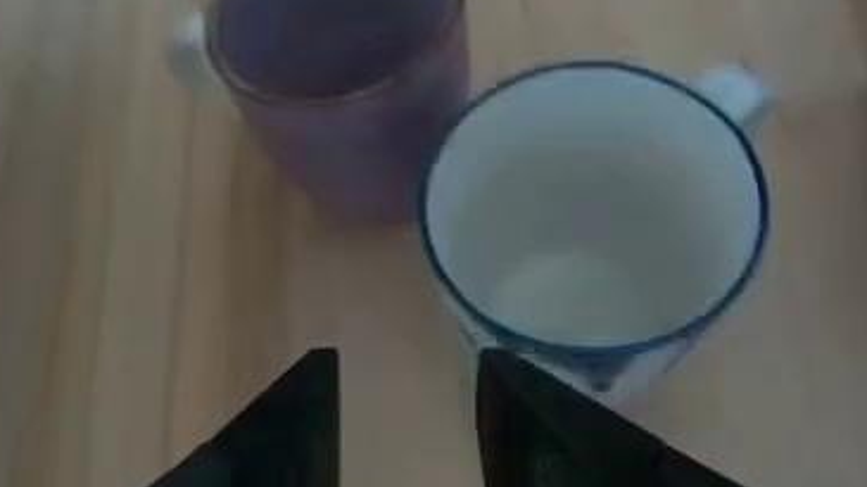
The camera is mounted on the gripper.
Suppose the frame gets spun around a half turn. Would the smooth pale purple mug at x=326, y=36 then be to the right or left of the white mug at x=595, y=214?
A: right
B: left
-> A
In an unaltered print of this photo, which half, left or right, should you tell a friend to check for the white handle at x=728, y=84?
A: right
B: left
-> A
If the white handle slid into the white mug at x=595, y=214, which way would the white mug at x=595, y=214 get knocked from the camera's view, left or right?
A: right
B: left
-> B
